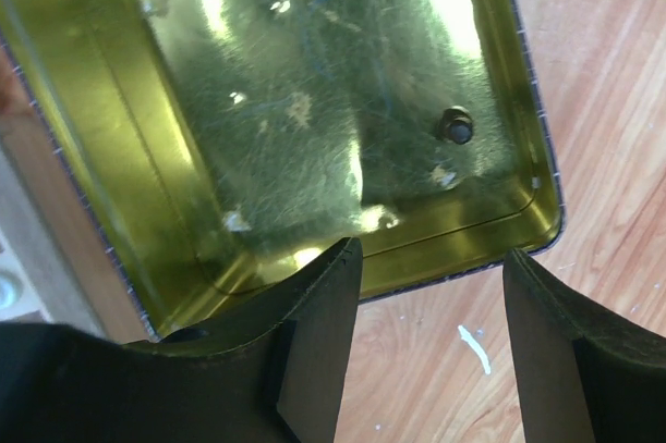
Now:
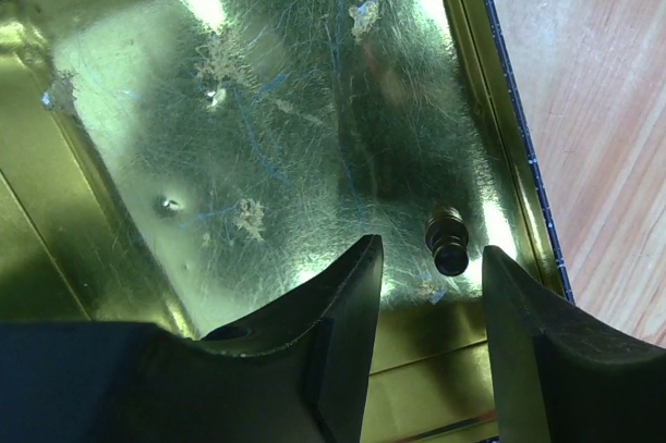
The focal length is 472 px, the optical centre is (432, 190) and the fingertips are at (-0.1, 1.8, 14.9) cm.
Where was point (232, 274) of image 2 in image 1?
[282, 157]
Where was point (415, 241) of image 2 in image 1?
[431, 130]
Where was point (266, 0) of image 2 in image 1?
out of view
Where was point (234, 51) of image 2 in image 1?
out of view
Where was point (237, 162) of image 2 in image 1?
[292, 62]
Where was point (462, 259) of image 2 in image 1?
[468, 133]
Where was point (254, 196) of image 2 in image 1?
[304, 90]
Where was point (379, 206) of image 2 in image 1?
[403, 100]
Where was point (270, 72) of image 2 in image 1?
out of view
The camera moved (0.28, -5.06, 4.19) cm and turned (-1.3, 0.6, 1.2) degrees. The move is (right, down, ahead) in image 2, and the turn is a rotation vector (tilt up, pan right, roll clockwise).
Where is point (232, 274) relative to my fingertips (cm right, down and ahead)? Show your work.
Match in image 1: (282, 157)
Lens distortion: small
Without the rotation = (282, 157) rotated by (1.3, -0.6, -1.2) degrees = (275, 149)
Parallax in y = 149 − 274 = -125 px
Pixels from centre = 149 − 190 = -41 px
Depth = (focal length × move down − pixels from centre × move ahead) / parallax = (472 × (-5.06) − (-41) × 4.19) / (-125) = (-2388.32 − (-171.79)) / (-125) = -2216.53 / (-125) = 17.7 cm
Right of the camera = (x − centre x) × depth / focal length = (232 − 432) × 17.7 / 472 = -7.5 cm
Down from the camera = (y − centre y) × depth / focal length = (274 − 190) × 17.7 / 472 = 3.1 cm
Offset = (right, down, depth) − fingertips = (-7.5, 3.1, 17.7) − (-0.1, 1.8, 14.9) = (-7.4, 1.3, 2.8) cm
Would the fingertips close on that exact spot? no
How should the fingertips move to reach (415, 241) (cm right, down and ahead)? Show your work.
Match in image 1: (431, 130)
Lens distortion: small
Without the rotation = (431, 130) rotated by (1.3, -0.6, -1.2) degrees = (425, 119)
Parallax in y = 119 − 241 = -122 px
Pixels from centre = 119 − 190 = -71 px
Depth = (focal length × move down − pixels from centre × move ahead) / parallax = (472 × (-5.06) − (-71) × 4.19) / (-122) = (-2388.32 − (-297.49)) / (-122) = -2090.83 / (-122) = 17.1 cm
Right of the camera = (x − centre x) × depth / focal length = (415 − 432) × 17.1 / 472 = -0.6 cm
Down from the camera = (y − centre y) × depth / focal length = (241 − 190) × 17.1 / 472 = 1.8 cm
Offset = (right, down, depth) − fingertips = (-0.6, 1.8, 17.1) − (-0.1, 1.8, 14.9) = (-0.5, 0.0, 2.2) cm
Would the fingertips close on that exact spot? maybe
